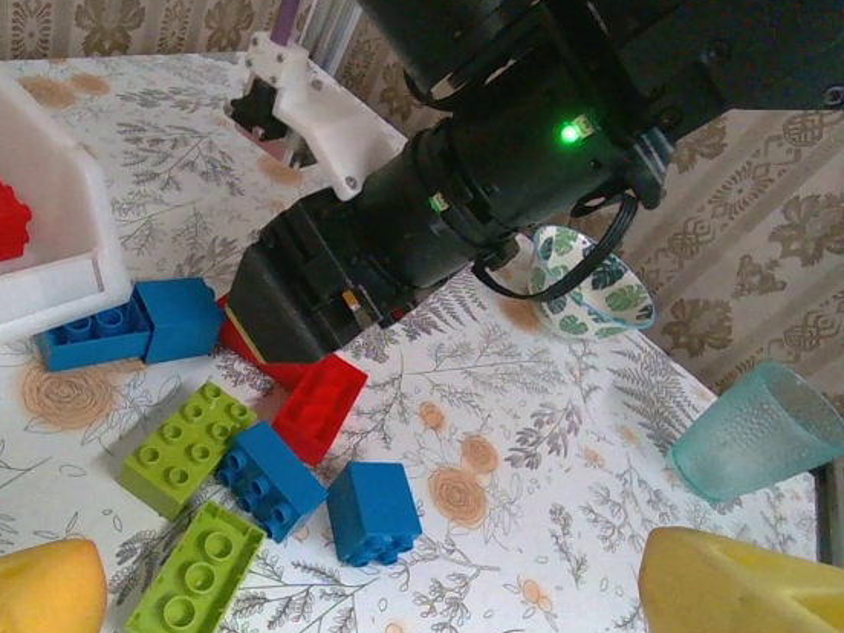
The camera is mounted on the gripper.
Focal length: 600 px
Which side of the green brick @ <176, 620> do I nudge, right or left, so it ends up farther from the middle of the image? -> right
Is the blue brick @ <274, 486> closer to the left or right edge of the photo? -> left
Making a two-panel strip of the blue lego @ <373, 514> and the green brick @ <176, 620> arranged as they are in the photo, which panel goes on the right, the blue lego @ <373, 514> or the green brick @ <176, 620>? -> the blue lego
